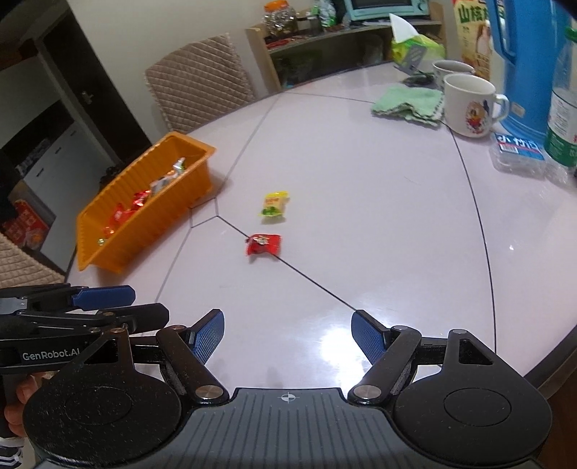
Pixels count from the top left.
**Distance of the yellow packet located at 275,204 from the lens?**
0.332 meters

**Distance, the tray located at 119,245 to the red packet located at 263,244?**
0.228 meters

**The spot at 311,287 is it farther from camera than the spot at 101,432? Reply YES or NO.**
YES

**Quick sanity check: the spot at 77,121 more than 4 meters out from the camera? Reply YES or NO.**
NO

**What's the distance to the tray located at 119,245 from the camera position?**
0.343 meters

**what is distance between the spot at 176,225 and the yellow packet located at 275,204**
0.172 meters

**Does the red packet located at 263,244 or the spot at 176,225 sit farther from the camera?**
The spot at 176,225

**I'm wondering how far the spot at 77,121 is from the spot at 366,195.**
3.286 meters

